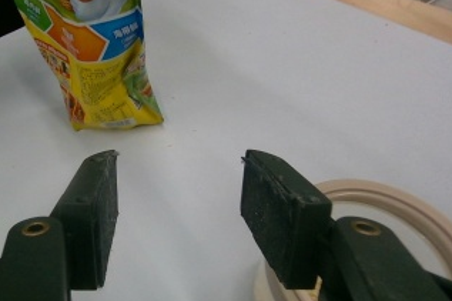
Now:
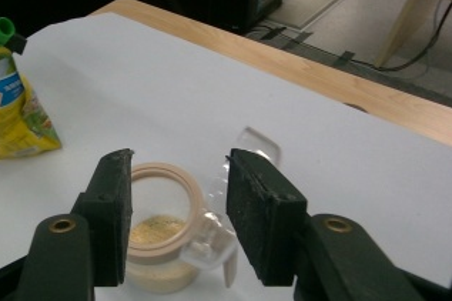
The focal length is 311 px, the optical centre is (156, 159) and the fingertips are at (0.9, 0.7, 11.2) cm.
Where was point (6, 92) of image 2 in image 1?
[115, 39]
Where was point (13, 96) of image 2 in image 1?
[123, 46]
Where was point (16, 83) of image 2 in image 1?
[131, 27]
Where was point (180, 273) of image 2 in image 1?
out of view
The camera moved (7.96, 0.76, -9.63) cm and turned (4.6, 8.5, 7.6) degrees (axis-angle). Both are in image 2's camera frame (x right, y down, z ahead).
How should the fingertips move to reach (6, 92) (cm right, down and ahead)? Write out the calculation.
In image 1: (115, 39)
Lens distortion: small
Without the rotation = (115, 39) rotated by (-4.6, -8.5, -7.6) degrees = (54, 73)
Disparity in x = 54 - 6 = 48 px
Pixels from centre = 54 - 156 = -102 px
Depth = (focal length * move right - pixels from centre * move ahead) / disparity = (311 * 7.96 - (-102) * (-9.63)) / 48 = (2475.56 - 982.26) / 48 = 1493.3 / 48 = 31.1 cm
Right of the camera = (x - centre x) * depth / focal length = (6 - 156) * 31.1 / 311 = -15.0 cm
Down from the camera = (y - centre y) * depth / focal length = (92 - 159) * 31.1 / 311 = -6.7 cm
Offset = (right, down, depth) - fingertips = (-15.0, -6.7, 31.1) - (0.9, 0.7, 11.2) = (-15.9, -7.4, 19.9) cm
Between the fingers? no
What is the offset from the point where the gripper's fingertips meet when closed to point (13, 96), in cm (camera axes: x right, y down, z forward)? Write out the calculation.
In image 1: (123, 46)
Lens distortion: small
Without the rotation = (123, 46) rotated by (-4.6, -8.5, -7.6) degrees = (64, 79)
Disparity in x = 64 - 13 = 51 px
Pixels from centre = 64 - 156 = -92 px
Depth = (focal length * move right - pixels from centre * move ahead) / disparity = (311 * 7.96 - (-92) * (-9.63)) / 51 = (2475.56 - 885.96) / 51 = 1589.6 / 51 = 31.2 cm
Right of the camera = (x - centre x) * depth / focal length = (13 - 156) * 31.2 / 311 = -14.3 cm
Down from the camera = (y - centre y) * depth / focal length = (96 - 159) * 31.2 / 311 = -6.3 cm
Offset = (right, down, depth) - fingertips = (-14.3, -6.3, 31.2) - (0.9, 0.7, 11.2) = (-15.2, -7.0, 20.0) cm
Between the fingers? no
